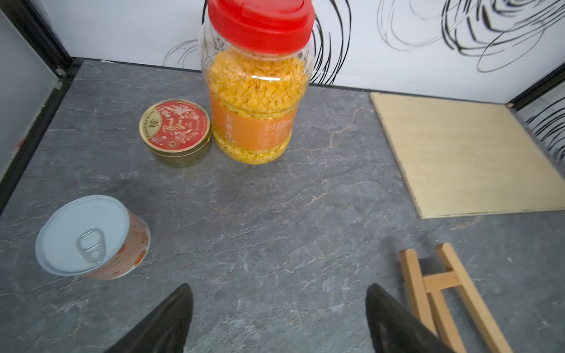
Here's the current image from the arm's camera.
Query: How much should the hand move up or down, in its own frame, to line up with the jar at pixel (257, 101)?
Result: Up: 6.0 centimetres
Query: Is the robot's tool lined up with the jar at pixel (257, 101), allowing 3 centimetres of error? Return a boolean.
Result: False
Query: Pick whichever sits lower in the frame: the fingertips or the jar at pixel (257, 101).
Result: The fingertips
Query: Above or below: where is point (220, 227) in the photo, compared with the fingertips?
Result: Above
